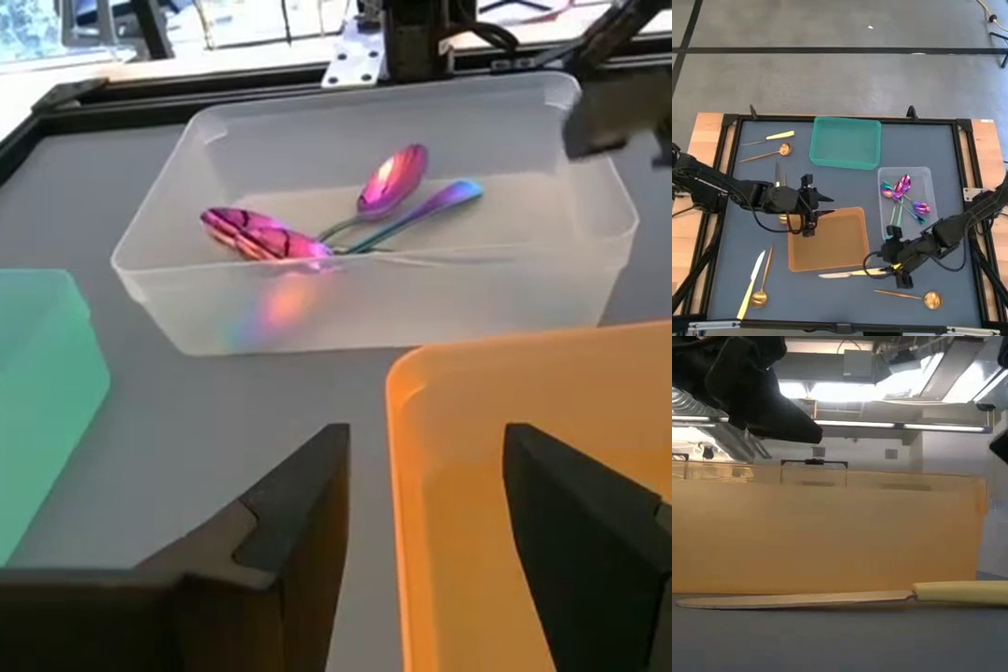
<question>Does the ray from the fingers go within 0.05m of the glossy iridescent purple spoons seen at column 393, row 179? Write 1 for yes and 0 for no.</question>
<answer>1</answer>
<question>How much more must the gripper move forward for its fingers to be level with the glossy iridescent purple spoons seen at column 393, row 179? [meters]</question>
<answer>0.318</answer>
